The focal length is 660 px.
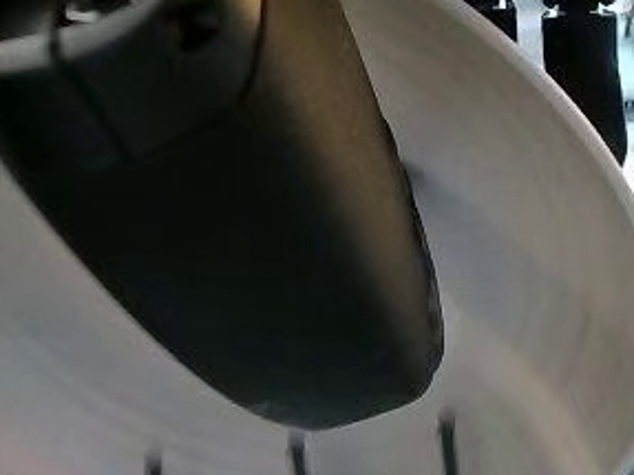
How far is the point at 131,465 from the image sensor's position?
202mm

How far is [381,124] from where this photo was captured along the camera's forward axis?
8.7 centimetres

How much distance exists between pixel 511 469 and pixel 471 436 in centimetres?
1.1

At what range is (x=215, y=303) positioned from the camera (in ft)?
0.275

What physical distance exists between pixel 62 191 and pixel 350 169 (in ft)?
0.097

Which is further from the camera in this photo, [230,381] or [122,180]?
[230,381]

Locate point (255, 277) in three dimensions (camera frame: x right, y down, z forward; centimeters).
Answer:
(-0.7, 0.4, 8.0)

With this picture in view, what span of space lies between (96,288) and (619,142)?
131 millimetres

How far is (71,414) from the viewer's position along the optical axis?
0.653 feet

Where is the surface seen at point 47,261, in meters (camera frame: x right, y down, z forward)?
(-0.064, 0.005, 0.178)

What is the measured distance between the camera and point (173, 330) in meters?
0.089

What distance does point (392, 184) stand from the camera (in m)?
0.089

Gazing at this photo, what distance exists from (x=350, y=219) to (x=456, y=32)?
0.114 ft

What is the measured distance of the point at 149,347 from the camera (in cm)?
18.9

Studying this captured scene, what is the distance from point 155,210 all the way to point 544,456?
0.375 ft

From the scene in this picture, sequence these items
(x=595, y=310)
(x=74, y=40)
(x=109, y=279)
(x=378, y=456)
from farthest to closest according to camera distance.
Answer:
1. (x=378, y=456)
2. (x=595, y=310)
3. (x=109, y=279)
4. (x=74, y=40)

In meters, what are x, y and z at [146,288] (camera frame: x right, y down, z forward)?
(-0.019, 0.005, 0.082)

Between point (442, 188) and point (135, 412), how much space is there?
0.392 ft

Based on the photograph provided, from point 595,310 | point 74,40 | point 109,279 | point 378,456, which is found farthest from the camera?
point 378,456

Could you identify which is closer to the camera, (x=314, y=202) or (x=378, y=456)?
(x=314, y=202)

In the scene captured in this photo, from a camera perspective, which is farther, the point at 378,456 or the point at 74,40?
the point at 378,456

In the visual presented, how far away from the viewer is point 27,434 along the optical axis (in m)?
0.198

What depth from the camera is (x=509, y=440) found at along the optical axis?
153 mm
